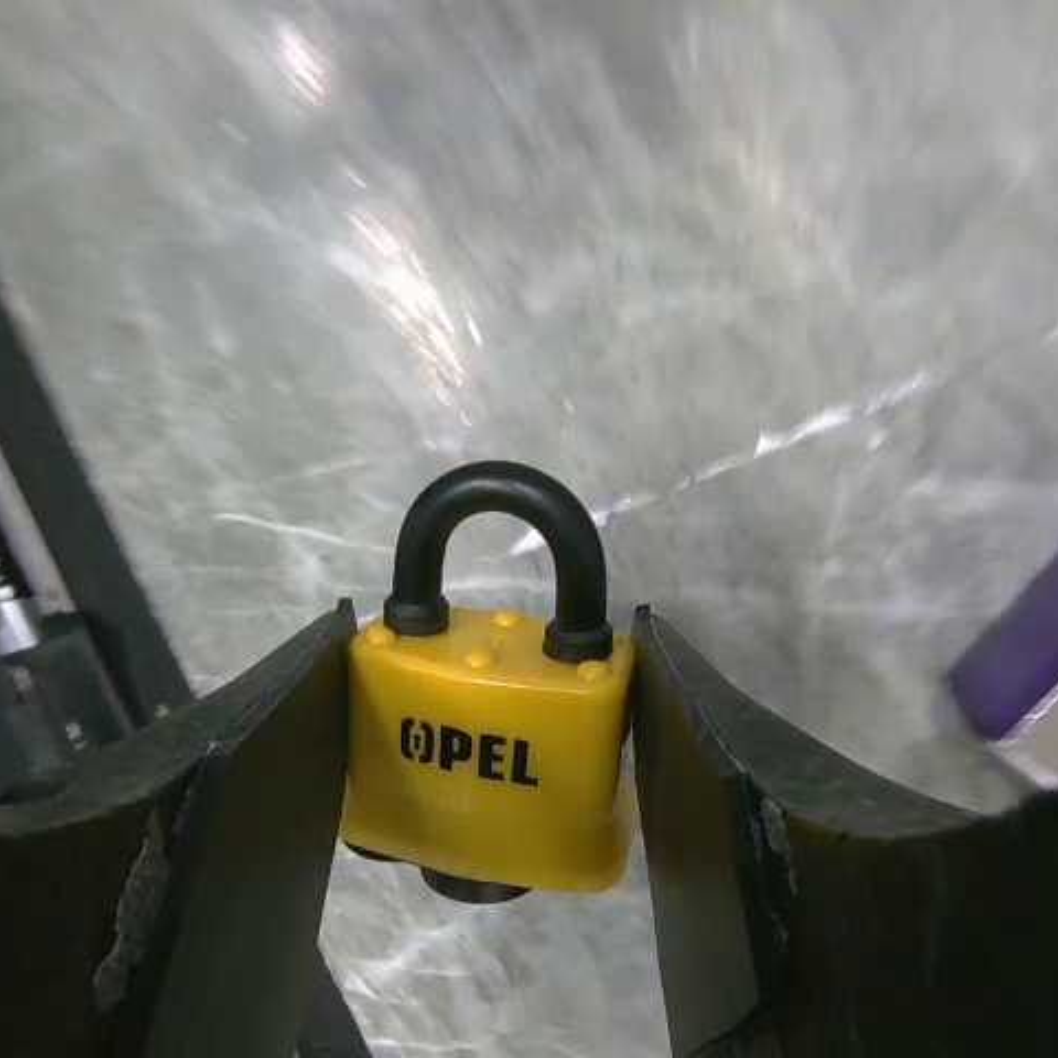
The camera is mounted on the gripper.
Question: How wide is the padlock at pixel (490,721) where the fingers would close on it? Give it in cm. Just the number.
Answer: 4.0

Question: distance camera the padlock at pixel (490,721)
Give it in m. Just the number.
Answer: 0.121

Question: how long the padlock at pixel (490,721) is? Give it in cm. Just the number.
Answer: 6.5

